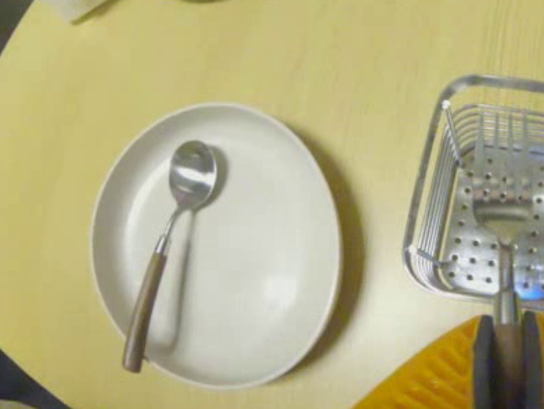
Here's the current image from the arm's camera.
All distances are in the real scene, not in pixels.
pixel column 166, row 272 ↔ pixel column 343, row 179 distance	16.2 centimeters.
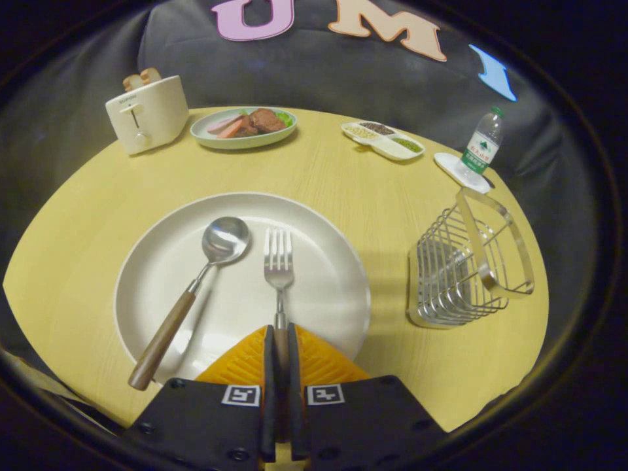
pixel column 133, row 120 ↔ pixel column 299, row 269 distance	42.0 centimeters.
